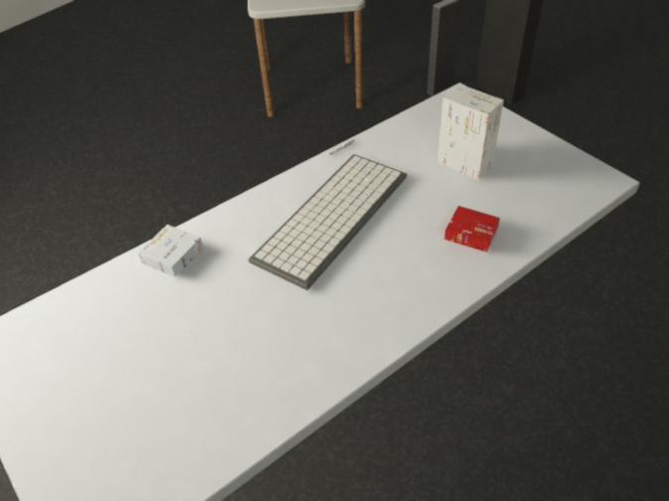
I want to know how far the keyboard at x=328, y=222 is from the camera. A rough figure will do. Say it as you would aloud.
one hundred nineteen centimetres
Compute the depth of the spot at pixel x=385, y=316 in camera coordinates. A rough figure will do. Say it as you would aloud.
one hundred five centimetres
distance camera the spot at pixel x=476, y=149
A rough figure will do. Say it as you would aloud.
one hundred twenty-four centimetres
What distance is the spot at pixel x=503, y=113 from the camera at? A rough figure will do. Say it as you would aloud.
one hundred forty-four centimetres
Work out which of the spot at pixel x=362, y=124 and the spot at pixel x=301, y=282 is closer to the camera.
the spot at pixel x=301, y=282
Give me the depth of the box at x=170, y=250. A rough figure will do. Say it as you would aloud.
one hundred fifteen centimetres
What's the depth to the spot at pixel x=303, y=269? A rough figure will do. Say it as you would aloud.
one hundred twelve centimetres
